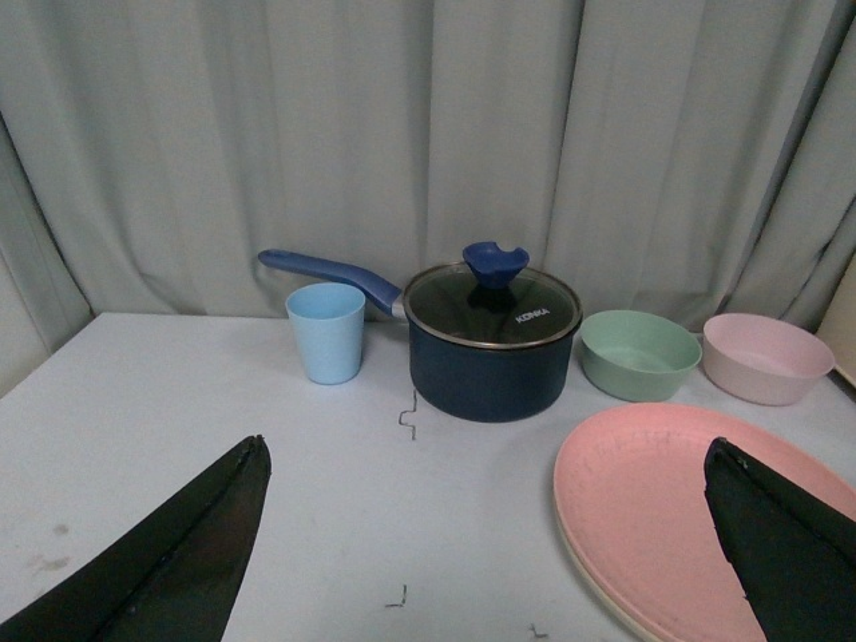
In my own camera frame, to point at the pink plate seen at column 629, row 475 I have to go down.
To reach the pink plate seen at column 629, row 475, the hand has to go right.
